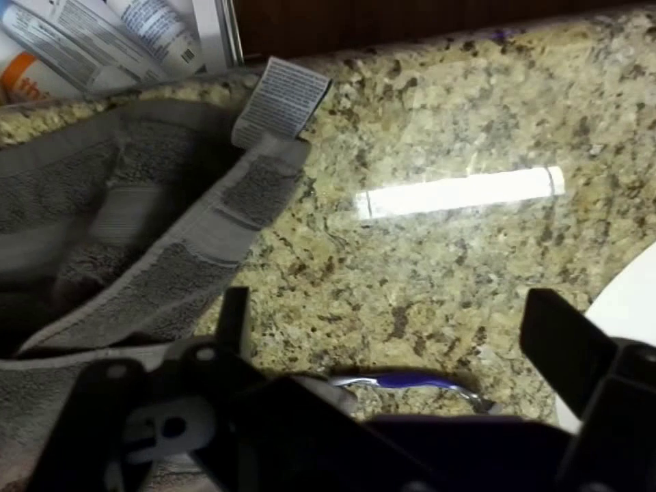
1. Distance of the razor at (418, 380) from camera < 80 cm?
Yep.
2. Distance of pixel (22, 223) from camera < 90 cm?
Yep.
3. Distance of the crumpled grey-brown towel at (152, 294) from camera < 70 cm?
Yep.
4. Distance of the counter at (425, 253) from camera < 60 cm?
Yep.
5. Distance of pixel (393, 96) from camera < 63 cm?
Yep.
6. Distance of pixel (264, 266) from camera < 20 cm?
Nope.
